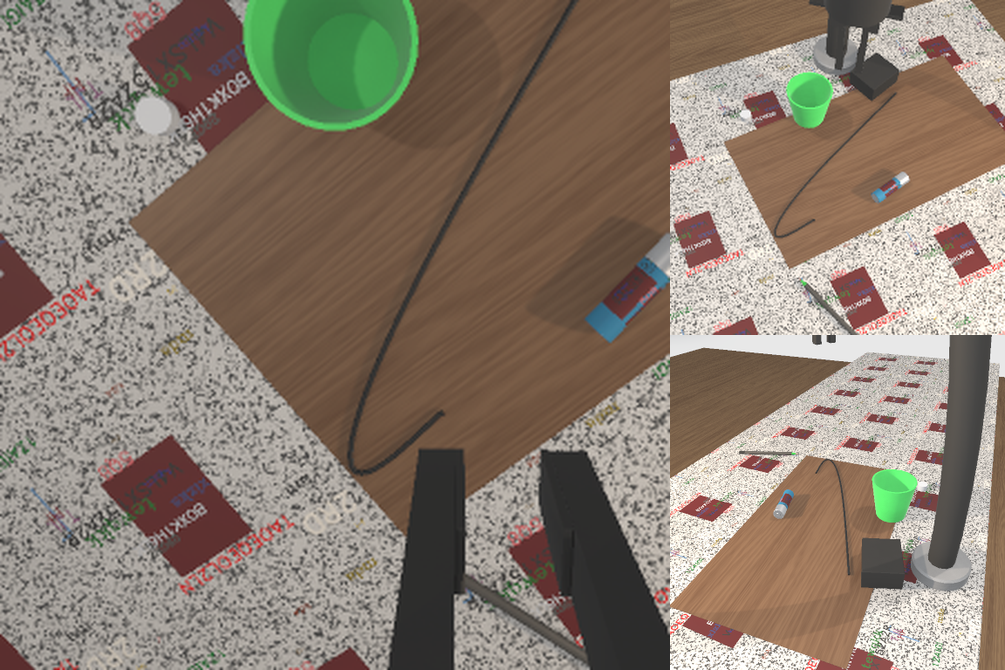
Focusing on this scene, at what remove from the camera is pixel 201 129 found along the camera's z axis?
1.428ft

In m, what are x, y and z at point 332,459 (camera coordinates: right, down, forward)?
(0.000, 0.081, 0.468)

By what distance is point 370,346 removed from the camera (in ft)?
1.465

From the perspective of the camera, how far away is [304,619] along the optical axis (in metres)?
0.498

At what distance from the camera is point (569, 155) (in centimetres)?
40.1

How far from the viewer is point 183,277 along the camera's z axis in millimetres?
457

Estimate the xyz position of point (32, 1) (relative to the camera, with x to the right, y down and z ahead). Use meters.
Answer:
(-0.164, -0.185, 0.436)

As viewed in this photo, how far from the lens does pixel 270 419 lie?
18.46 inches

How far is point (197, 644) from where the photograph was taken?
51.6 centimetres

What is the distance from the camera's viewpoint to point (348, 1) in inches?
15.18

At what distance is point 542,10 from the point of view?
387 millimetres

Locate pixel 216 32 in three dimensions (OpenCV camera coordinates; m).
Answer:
(-0.064, -0.170, 0.422)
